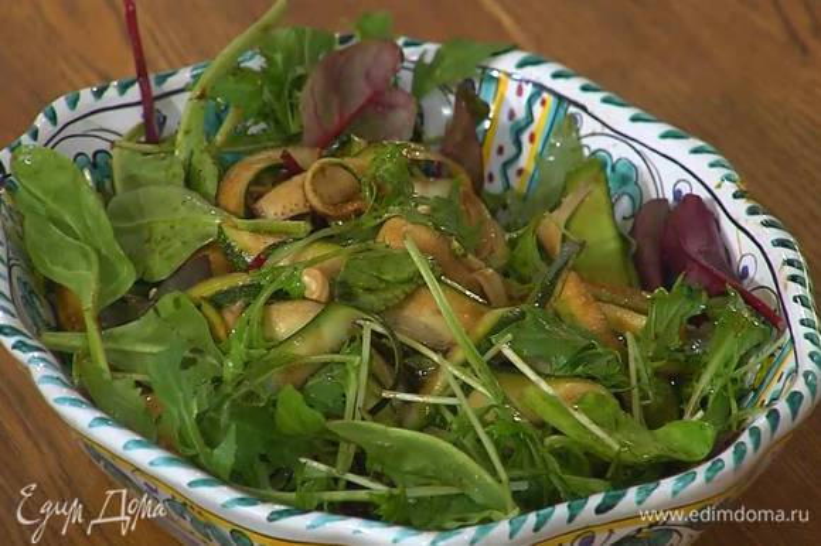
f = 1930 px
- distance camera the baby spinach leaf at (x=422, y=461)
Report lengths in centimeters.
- It's 57.5 centimeters away.
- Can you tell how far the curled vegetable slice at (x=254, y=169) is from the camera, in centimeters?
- That's 68.6 centimeters.
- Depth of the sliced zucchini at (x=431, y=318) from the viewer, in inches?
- Looks like 24.4 inches.
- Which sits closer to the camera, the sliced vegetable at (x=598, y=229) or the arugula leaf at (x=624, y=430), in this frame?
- The arugula leaf is nearer.
